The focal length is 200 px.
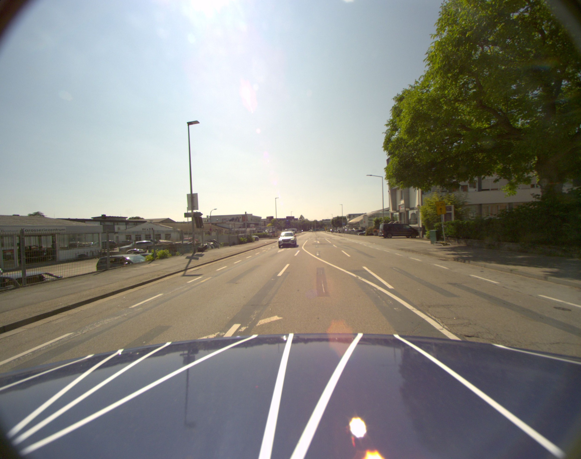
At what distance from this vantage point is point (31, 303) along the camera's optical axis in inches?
203

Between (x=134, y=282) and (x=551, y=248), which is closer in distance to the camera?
(x=134, y=282)

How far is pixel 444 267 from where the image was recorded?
27.3 feet

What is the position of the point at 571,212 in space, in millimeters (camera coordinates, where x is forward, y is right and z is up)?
(7931, 10872, 764)

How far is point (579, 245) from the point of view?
7266 millimetres

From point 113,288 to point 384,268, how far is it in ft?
31.8

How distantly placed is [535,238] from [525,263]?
188 centimetres

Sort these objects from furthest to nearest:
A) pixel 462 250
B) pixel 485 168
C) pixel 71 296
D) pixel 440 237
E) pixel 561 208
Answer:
pixel 440 237 > pixel 462 250 > pixel 485 168 > pixel 561 208 > pixel 71 296

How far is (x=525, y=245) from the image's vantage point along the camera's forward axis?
9024 millimetres

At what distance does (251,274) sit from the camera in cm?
805

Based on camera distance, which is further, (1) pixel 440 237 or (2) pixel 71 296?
(1) pixel 440 237

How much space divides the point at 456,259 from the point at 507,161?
20.2ft

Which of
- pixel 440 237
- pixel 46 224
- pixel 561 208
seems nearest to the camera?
pixel 561 208

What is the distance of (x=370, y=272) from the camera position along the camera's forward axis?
7548 mm

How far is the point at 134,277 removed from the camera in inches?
309

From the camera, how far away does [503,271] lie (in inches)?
274

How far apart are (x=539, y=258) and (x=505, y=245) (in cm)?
189

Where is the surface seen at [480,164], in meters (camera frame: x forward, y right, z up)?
(10.49, 9.69, 3.45)

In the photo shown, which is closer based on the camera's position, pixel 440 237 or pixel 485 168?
pixel 485 168

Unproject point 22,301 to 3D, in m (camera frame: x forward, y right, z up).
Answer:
(5.22, -6.88, -1.77)

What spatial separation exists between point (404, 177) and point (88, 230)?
39.5 meters

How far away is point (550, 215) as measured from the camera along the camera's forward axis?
872cm

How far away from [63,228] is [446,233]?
41.7 m
